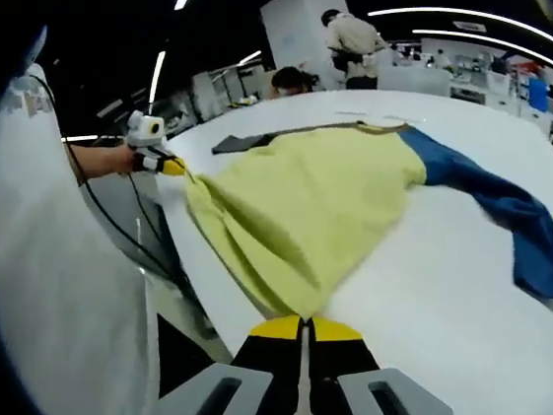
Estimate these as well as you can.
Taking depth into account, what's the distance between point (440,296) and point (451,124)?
18.7 inches
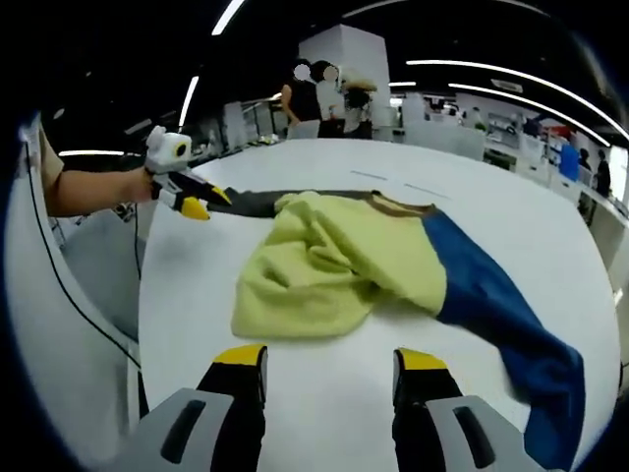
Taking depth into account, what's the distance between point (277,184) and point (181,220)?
11.1 inches
